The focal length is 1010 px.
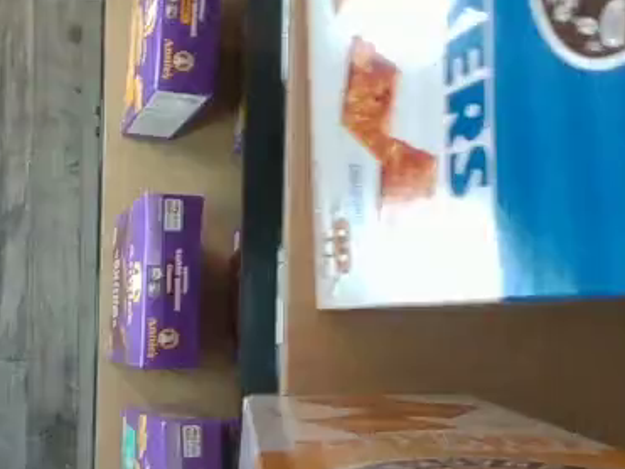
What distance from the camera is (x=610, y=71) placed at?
0.191 metres

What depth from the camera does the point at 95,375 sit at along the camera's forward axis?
99.4 centimetres

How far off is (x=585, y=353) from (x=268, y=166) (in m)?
0.140

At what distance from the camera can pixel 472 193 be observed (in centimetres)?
23.8

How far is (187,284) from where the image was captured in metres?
0.796

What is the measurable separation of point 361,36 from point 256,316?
125 millimetres

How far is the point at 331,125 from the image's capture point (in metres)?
0.334

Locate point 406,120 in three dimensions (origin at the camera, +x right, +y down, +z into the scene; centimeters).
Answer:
(2.5, -3.0, 27.4)

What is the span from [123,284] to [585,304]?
0.567 m

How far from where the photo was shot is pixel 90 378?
3.402 ft

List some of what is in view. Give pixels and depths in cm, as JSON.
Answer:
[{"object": "blue box", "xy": [538, 91], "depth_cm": 21.3}]

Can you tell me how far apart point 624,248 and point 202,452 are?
646 millimetres

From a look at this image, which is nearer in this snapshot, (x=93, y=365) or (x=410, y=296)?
(x=410, y=296)

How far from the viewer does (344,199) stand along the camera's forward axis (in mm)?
323

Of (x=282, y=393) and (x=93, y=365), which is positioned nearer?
(x=282, y=393)

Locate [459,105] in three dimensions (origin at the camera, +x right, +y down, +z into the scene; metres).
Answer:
(0.035, -0.030, 0.245)

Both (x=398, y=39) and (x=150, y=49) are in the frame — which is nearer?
(x=398, y=39)

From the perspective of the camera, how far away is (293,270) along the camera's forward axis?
1.160ft
